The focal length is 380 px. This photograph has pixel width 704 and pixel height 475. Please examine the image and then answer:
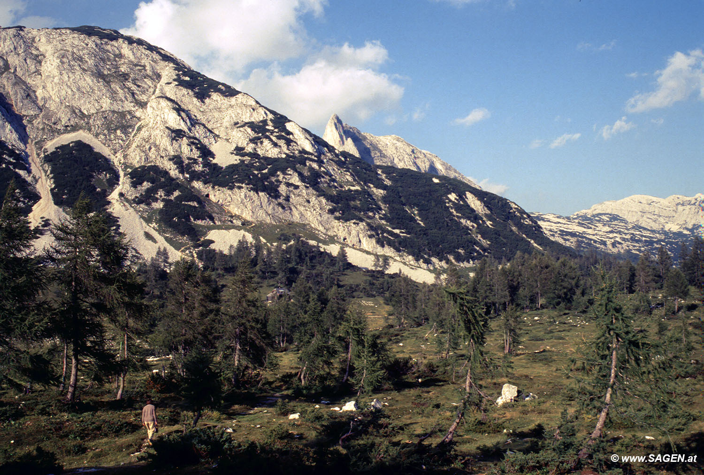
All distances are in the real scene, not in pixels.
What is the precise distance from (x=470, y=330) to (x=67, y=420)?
83.7 feet

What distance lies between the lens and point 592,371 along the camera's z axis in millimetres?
22578

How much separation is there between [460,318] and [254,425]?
1612 cm

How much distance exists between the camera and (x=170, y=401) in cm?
3091

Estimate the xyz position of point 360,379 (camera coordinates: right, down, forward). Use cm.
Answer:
(93, 1529, 4122)

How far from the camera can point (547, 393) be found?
41.7 metres

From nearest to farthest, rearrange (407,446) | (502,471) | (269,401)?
(502,471) → (407,446) → (269,401)

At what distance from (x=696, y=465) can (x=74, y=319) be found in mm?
37306

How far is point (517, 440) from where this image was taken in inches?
1021

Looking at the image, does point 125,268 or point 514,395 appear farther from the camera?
point 514,395

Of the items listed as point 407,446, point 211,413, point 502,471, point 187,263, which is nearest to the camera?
point 502,471

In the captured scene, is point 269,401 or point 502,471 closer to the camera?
point 502,471

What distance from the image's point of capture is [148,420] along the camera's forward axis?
1900 centimetres

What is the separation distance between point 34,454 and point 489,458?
24.1 metres

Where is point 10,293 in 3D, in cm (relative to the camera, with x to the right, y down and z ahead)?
(-1988, 325, 2233)

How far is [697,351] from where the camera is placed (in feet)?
169

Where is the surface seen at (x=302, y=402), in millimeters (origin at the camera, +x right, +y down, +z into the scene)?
(-4811, 15902, 36906)

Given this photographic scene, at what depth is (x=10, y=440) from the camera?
18.9 metres

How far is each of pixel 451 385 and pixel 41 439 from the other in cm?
4233

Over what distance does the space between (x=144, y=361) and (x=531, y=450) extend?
29.1m

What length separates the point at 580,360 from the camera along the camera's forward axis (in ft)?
73.6

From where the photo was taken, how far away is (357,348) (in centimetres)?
4462

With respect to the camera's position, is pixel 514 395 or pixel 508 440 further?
pixel 514 395
